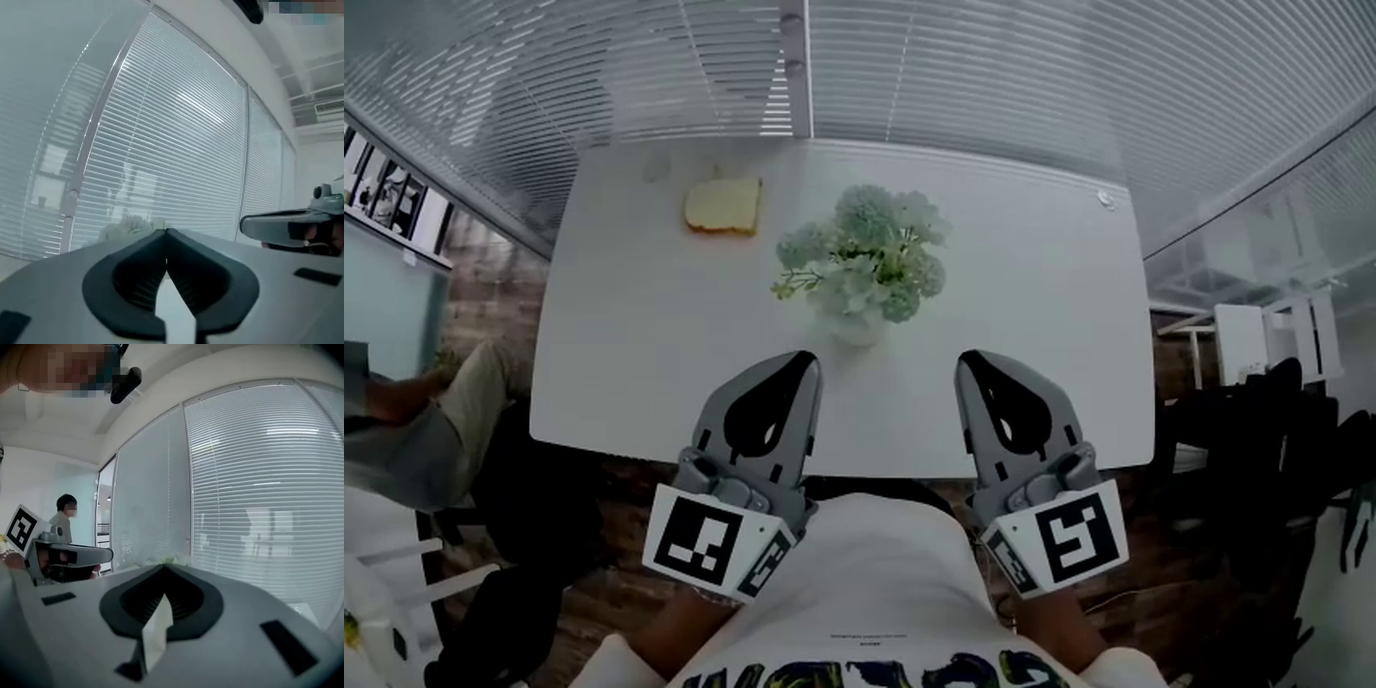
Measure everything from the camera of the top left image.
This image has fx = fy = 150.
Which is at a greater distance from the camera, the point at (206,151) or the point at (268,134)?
The point at (268,134)
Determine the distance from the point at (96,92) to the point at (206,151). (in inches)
~25.8 in
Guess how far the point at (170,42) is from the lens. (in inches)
~28.3 in
